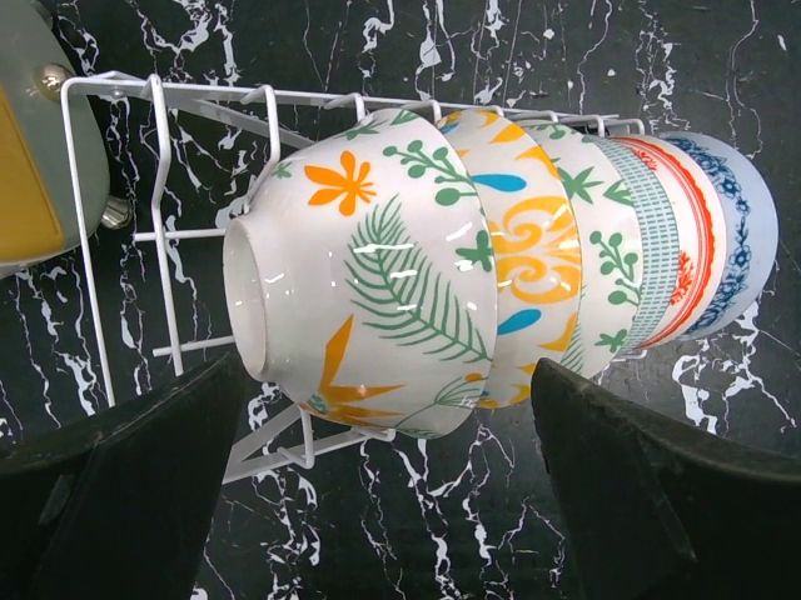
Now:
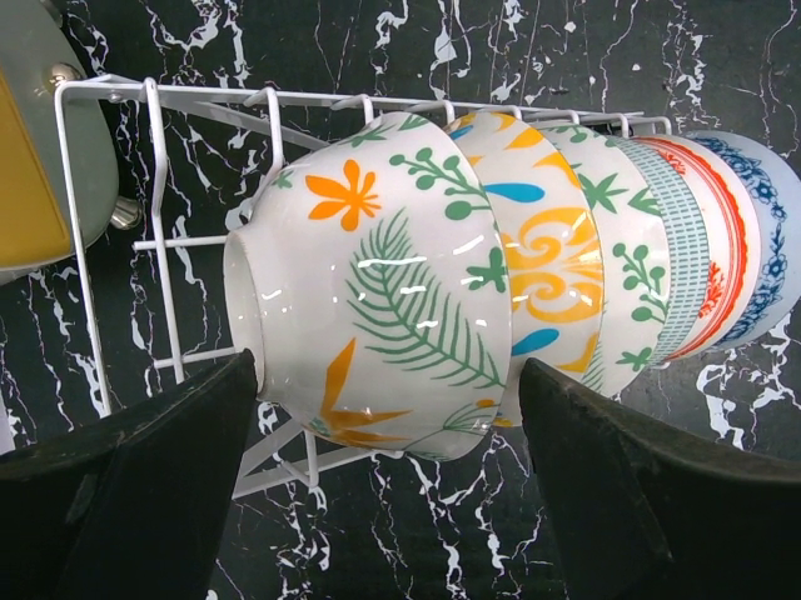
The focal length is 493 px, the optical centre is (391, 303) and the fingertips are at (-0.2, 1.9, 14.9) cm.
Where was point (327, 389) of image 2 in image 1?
[326, 365]
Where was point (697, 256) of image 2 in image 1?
[668, 246]
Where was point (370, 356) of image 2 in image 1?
[367, 332]
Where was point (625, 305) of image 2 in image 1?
[601, 289]
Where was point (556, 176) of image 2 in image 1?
[537, 168]
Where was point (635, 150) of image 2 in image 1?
[610, 147]
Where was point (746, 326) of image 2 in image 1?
[715, 314]
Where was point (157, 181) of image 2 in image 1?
[159, 174]
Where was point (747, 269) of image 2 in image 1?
[715, 259]
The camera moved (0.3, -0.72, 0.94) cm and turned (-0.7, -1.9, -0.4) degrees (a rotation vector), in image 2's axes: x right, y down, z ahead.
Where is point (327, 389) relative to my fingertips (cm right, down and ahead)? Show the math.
In image 1: (326, 365)
Lens distortion: small
Corrected for the turn = (326, 365) rotated by (0.7, 1.9, 0.4) degrees = (342, 358)
Shift in y = 358 - 389 = -31 px
Pixels from centre = 358 - 303 = 55 px
Depth = (focal length * move down - pixels from centre * move ahead) / shift = (493 * (-0.72) - 55 * 0.94) / (-31) = (-354.96 - 51.7) / (-31) = -406.66 / (-31) = 13.1 cm
Right of the camera = (x - centre x) * depth / focal length = (327 - 391) * 13.1 / 493 = -1.7 cm
Down from the camera = (y - centre y) * depth / focal length = (389 - 303) * 13.1 / 493 = 2.3 cm
From the fingertips = (right, down, depth) - fingertips = (-1.7, 2.3, 13.1) - (-0.2, 1.9, 14.9) = (-1.5, 0.4, -1.8) cm
If I closed now, would that point be between the fingertips? maybe
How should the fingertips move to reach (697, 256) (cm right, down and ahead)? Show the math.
In image 1: (668, 246)
Lens distortion: small, but the parallax is too slight for a reliable depth
Depth ~ 18.1 cm
Right of the camera ~ 11.4 cm
Down from the camera ~ -1.7 cm
From the fingertips = (right, down, depth) - fingertips = (11.4, -1.7, 18.1) - (-0.2, 1.9, 14.9) = (11.6, -3.6, 3.2) cm
If I closed now, would that point be between the fingertips? no
